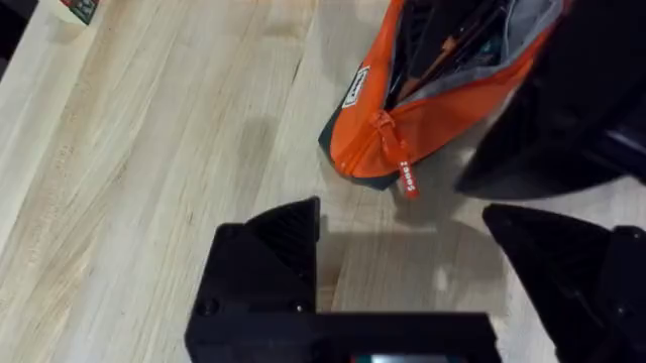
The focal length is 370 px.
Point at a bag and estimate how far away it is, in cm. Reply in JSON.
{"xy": [387, 129], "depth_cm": 25.7}
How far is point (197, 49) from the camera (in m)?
0.382
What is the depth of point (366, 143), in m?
0.269
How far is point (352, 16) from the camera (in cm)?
37.4
